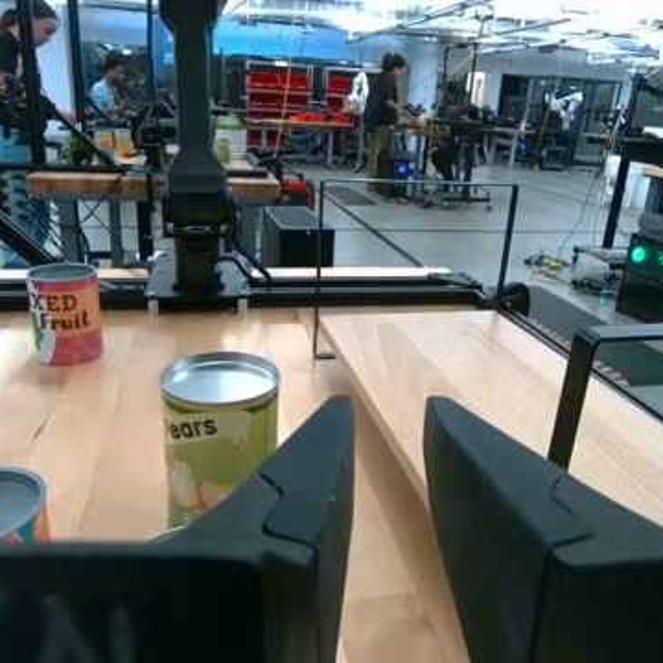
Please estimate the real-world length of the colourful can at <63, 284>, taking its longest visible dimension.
roughly 9.7 cm
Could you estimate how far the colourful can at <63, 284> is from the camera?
roughly 54.2 cm
